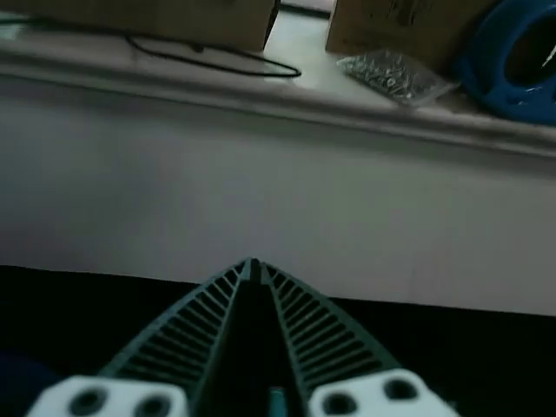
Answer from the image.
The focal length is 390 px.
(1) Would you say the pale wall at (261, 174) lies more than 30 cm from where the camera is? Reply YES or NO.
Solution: YES.
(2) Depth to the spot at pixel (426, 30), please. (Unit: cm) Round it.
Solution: Close to 37 cm.
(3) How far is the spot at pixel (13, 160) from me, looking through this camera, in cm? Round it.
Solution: Estimated at 39 cm.
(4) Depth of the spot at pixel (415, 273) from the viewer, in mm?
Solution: The depth is 490 mm.
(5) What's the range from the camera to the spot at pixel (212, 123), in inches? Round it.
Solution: Around 15 in.
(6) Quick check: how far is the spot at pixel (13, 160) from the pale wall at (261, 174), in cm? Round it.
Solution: That's roughly 25 cm.
